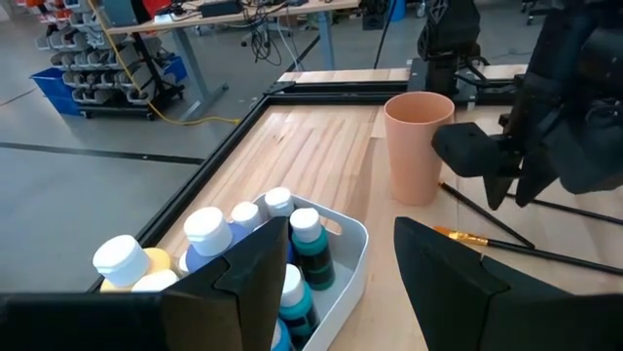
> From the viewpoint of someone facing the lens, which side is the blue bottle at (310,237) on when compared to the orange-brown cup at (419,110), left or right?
right
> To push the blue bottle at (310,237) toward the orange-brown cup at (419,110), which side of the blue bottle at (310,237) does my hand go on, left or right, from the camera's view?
left
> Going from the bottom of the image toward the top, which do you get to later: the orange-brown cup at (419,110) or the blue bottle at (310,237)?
the orange-brown cup
